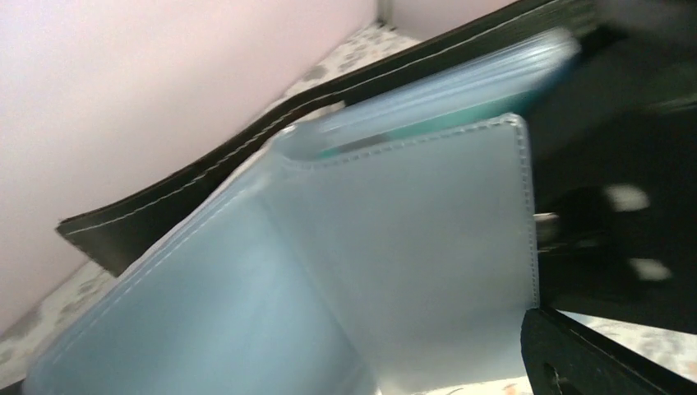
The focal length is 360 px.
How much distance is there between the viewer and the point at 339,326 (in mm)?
122

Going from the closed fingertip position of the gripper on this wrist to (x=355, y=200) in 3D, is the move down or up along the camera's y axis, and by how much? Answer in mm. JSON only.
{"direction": "up", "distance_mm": 33}

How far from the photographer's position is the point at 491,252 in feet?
0.301

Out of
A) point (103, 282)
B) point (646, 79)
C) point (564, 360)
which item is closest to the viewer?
point (646, 79)

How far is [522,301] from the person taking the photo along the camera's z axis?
0.097 meters

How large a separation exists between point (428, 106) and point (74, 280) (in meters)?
0.603

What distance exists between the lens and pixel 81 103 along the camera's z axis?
41.5cm

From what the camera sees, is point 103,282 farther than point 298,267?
Yes

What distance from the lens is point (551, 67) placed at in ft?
0.224

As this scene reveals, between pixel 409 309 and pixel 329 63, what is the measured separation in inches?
27.47

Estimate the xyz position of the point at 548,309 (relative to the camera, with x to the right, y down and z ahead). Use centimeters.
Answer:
(4.8, 2.7, 8.6)

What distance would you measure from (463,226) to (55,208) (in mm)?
539

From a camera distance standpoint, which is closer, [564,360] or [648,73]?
[648,73]

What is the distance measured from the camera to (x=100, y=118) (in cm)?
44.1

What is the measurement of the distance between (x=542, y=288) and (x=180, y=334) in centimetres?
9.2

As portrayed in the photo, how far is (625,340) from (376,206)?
464mm

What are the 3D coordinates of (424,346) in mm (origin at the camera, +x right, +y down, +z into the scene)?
(25, 50, 118)

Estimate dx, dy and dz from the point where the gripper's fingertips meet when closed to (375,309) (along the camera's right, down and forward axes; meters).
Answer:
(0.006, 0.002, 0.019)

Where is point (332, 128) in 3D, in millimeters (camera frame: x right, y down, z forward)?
(-4, -16, 84)

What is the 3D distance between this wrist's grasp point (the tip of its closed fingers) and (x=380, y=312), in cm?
2.1

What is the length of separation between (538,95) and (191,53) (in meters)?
0.536

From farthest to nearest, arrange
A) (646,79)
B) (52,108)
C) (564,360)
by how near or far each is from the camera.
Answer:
(52,108) > (564,360) > (646,79)

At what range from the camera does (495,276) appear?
95 millimetres

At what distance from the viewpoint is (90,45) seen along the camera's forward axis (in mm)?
396

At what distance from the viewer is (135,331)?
73mm

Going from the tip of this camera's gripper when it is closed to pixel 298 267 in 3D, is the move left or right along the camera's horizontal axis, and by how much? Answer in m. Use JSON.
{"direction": "left", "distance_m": 0.017}
